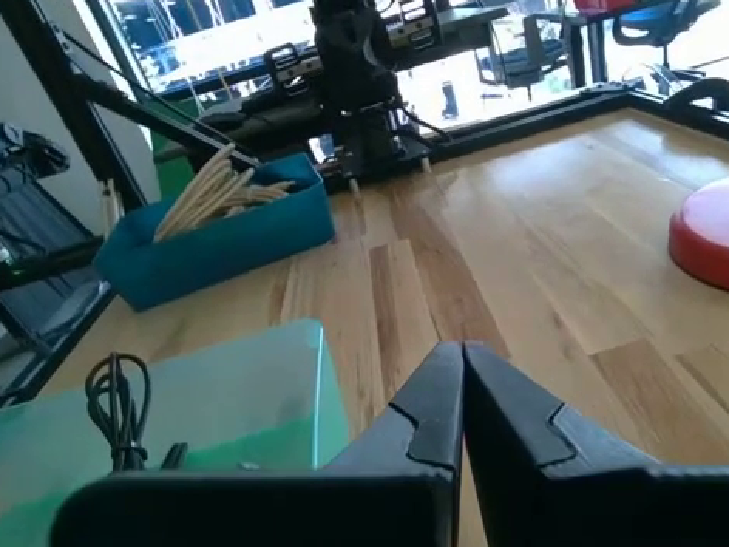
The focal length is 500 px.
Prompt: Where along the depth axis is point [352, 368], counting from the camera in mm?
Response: 362 millimeters

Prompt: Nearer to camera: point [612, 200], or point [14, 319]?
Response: Point [612, 200]

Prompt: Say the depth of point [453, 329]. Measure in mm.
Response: 362 millimeters

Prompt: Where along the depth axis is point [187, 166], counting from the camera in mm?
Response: 1083 millimeters

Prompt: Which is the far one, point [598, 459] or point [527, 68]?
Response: Point [527, 68]

